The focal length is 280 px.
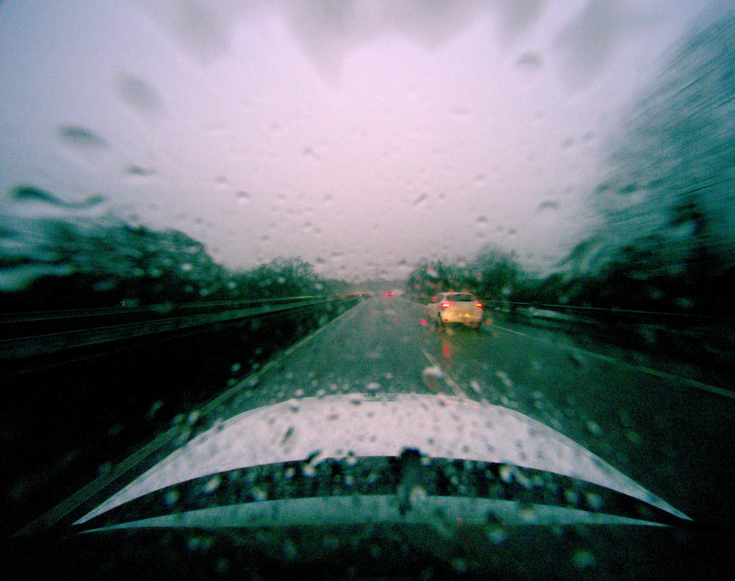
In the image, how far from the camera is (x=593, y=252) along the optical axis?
55.5 feet

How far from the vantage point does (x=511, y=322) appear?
9.75 meters

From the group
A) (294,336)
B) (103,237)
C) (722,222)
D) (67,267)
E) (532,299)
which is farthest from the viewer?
(532,299)

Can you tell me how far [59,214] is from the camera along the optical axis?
20819 mm

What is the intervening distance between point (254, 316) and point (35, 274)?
1982 cm

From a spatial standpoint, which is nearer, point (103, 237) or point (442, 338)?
point (442, 338)

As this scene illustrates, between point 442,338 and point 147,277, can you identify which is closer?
point 442,338

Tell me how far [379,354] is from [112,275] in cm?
2483

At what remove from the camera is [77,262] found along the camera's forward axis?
19024mm

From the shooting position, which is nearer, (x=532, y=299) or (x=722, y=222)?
(x=722, y=222)

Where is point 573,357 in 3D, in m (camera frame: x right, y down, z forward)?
(4.31, 1.46, 5.90)

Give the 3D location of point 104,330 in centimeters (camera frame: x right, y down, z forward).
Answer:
(-382, 58, 391)

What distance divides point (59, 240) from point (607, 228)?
118 ft

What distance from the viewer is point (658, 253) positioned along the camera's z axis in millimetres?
12975

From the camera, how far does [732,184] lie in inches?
444

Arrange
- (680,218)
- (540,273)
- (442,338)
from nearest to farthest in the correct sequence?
(442,338), (680,218), (540,273)

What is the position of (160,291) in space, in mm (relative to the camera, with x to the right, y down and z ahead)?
(-19937, 266, 25775)

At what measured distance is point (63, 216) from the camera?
21.1 m

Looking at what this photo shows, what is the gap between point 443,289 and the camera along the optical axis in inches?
406

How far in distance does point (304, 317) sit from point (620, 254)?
58.8 ft

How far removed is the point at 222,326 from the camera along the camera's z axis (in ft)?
23.7

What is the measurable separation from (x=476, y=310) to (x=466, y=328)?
74cm

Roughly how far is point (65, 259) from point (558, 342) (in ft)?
98.7
